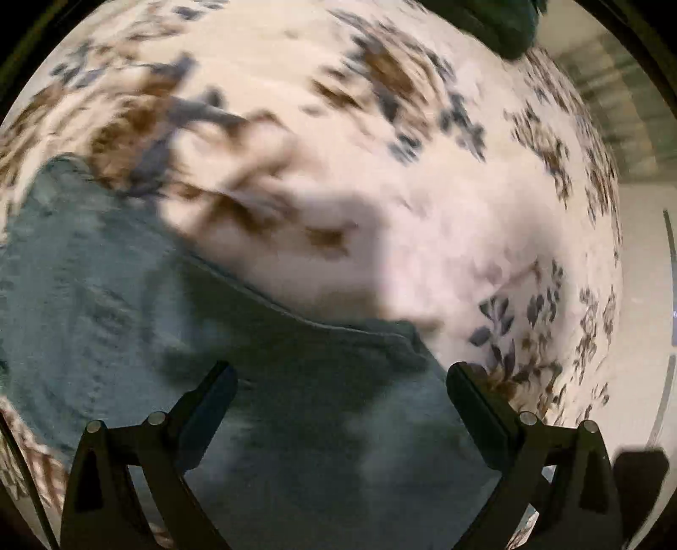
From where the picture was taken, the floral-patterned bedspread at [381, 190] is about 18cm away.
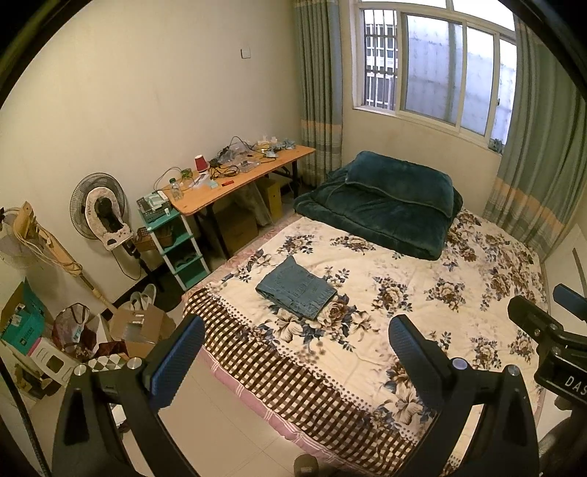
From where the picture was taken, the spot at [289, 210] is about 212cm away.
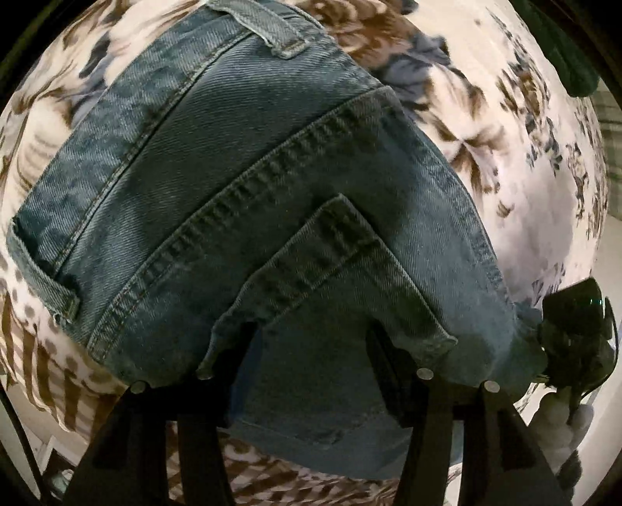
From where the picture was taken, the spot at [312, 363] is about 11cm away.
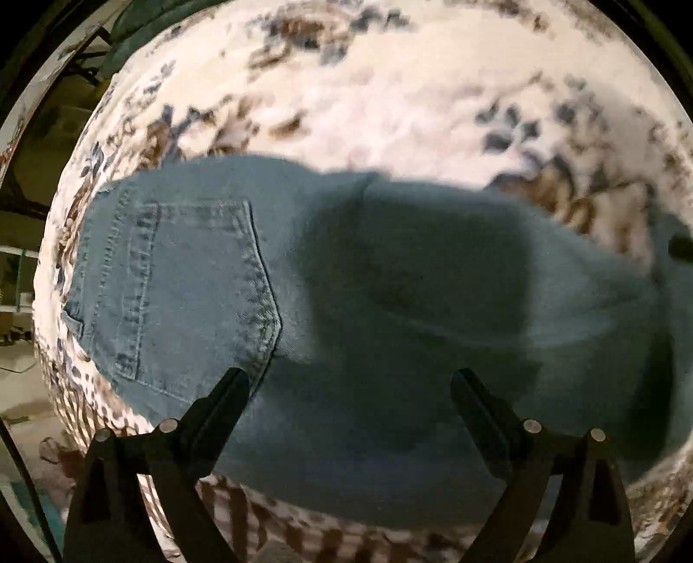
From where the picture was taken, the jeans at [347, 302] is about 15cm away.
